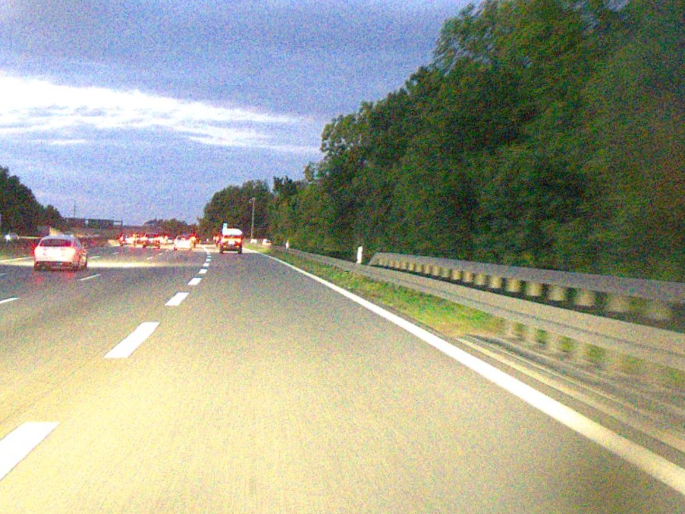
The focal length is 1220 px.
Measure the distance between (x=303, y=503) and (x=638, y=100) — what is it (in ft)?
58.5

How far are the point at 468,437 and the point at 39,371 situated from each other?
6125 mm

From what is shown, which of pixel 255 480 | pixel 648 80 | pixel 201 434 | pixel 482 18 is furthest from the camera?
pixel 482 18

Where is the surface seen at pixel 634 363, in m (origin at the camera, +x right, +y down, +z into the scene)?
(3.36, 1.17, 14.32)

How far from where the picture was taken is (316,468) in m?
8.28

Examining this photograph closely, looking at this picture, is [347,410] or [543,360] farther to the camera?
[543,360]

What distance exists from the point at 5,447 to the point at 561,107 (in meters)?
23.7

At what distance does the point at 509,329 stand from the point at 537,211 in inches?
525

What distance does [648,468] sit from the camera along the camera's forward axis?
8451 millimetres

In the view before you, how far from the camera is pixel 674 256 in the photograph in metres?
22.3

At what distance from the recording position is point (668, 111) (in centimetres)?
2129

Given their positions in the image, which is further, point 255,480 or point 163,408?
point 163,408

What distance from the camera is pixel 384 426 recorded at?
33.3ft

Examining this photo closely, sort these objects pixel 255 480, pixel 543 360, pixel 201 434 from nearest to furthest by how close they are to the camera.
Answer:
pixel 255 480, pixel 201 434, pixel 543 360

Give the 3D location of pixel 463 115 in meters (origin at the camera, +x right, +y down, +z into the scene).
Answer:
(3.52, -3.95, 35.82)

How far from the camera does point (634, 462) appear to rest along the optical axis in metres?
8.68

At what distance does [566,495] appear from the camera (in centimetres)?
753

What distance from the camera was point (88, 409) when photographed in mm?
10953

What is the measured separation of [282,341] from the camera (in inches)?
721

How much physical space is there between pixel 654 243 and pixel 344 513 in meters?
17.0

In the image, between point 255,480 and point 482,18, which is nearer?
point 255,480

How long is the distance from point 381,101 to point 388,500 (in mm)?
55582

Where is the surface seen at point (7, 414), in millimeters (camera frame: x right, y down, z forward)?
(-2887, 1296, 10455)
